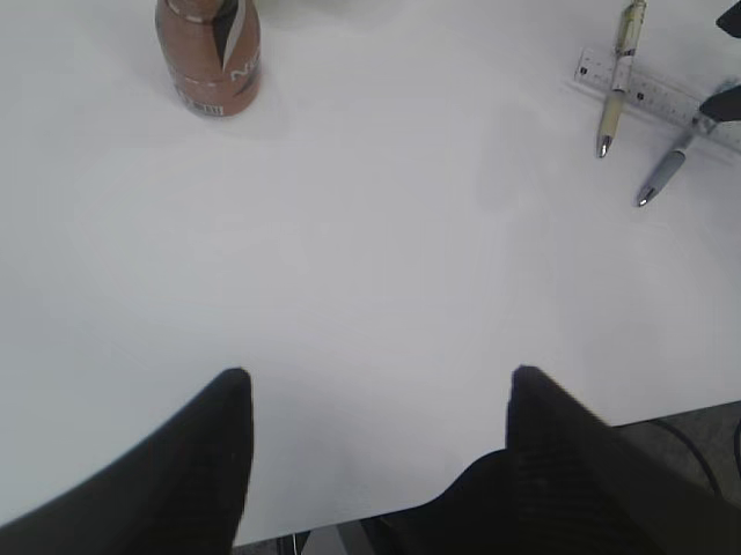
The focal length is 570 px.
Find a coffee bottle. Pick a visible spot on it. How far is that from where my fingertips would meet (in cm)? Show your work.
Where the fingertips would meet: at (382, 408), depth ≈ 12.0 cm
Coffee bottle: at (210, 37), depth ≈ 29.9 cm
Ahead = object depth - fingertip depth = 29.9 - 12.0 = 17.9 cm
Right of the fingertips ≈ -8.6 cm
Down from the fingertips ≈ -14.7 cm
Straight-line distance = sqrt(ahead^2 + right^2 + down^2) = sqrt(17.9^2 + (-8.6)^2 + (-14.7)^2) = 24.7 cm
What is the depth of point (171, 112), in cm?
38.7
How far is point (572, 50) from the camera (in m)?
0.463
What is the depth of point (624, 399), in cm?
42.6
